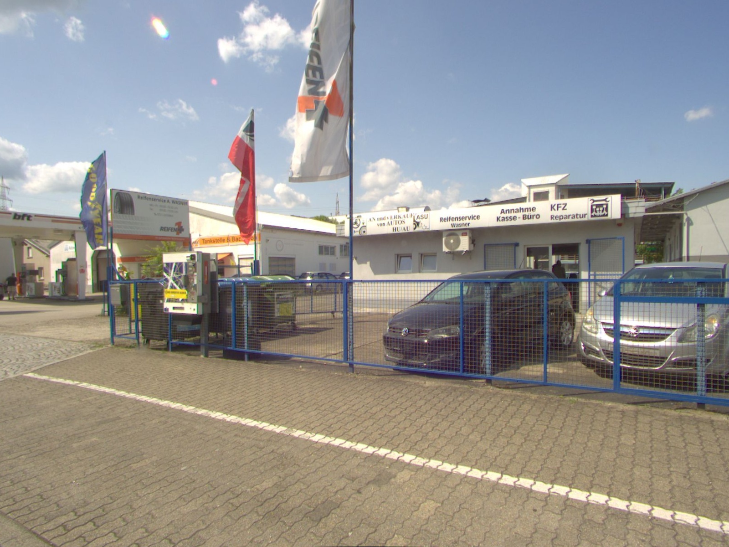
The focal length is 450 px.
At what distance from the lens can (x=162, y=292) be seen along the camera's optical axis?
8.89 meters

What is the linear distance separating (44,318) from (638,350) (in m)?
18.5

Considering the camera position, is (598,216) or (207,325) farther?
(598,216)

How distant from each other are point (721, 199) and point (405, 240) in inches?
895

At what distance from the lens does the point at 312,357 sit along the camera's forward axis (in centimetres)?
795

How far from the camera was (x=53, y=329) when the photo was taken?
12.6m

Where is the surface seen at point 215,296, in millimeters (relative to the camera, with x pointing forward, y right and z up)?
(7862, -2610, -393)

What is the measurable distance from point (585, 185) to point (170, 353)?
75.1m

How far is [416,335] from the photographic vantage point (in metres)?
5.77

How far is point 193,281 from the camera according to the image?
24.9 feet

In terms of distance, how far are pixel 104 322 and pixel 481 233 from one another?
12568mm

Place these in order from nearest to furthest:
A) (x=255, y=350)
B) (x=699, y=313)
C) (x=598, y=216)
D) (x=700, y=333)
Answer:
(x=699, y=313) → (x=700, y=333) → (x=255, y=350) → (x=598, y=216)

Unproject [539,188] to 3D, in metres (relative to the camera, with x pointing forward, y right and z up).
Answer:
(73.88, 28.83, 13.39)

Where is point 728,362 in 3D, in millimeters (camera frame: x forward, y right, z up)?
(4899, 4018, -947)

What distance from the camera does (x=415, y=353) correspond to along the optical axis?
6.28 metres

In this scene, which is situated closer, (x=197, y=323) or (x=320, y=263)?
(x=197, y=323)

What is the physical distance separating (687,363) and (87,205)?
1945 centimetres

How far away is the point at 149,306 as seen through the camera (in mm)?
8924

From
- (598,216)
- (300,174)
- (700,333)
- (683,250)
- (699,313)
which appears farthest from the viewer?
(683,250)

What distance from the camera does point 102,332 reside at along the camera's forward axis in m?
11.8

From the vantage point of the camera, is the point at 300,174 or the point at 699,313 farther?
the point at 300,174

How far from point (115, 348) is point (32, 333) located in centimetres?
469

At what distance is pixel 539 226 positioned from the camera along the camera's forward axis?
13.8 meters
